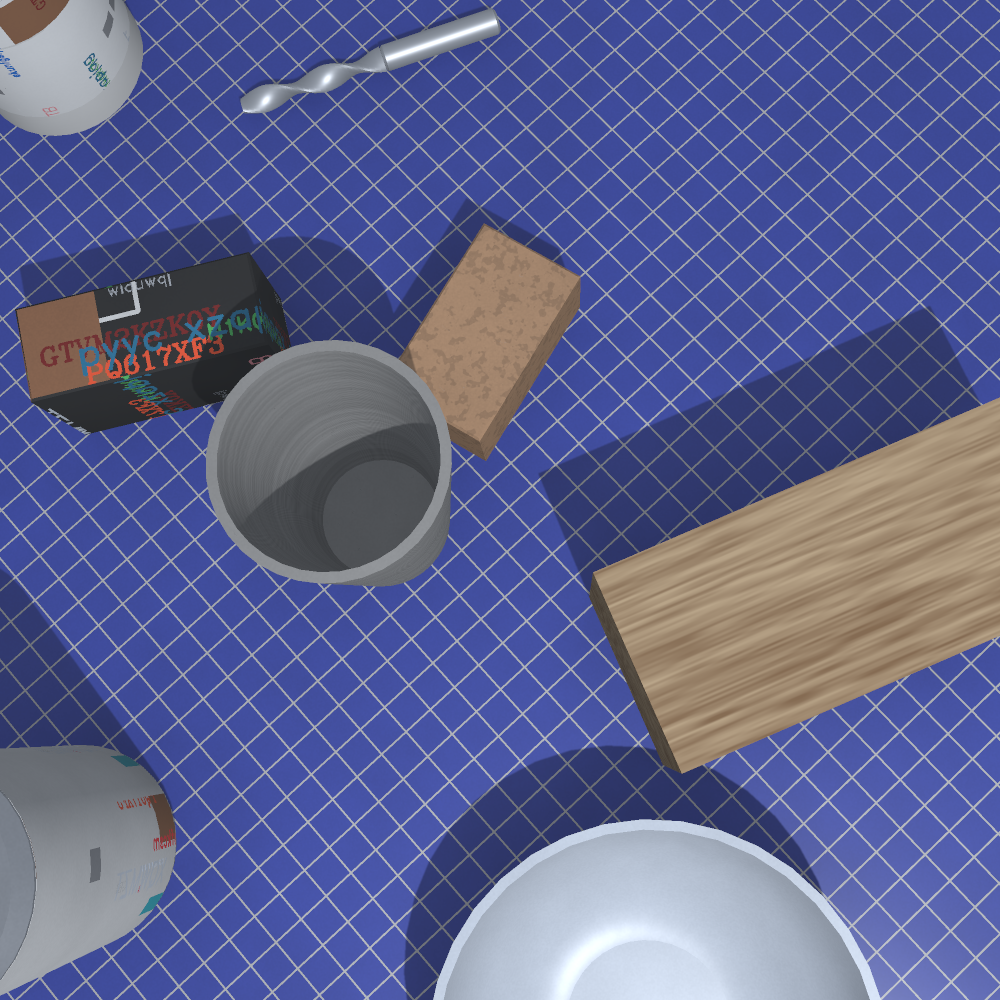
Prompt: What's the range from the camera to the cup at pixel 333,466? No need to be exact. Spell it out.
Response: Forty-three centimetres.

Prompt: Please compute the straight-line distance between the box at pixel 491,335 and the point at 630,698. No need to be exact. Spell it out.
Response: Thirteen centimetres.

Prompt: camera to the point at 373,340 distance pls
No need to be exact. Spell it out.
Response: Forty-five centimetres.

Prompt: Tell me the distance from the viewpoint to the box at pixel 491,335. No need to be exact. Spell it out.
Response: Forty-two centimetres.

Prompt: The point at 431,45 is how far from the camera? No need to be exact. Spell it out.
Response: Forty-six centimetres.

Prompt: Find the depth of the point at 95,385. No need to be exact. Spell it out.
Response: Forty-one centimetres.

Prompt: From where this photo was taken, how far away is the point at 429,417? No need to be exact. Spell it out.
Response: Thirty-five centimetres.

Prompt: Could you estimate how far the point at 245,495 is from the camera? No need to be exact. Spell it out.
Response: Thirty-six centimetres.

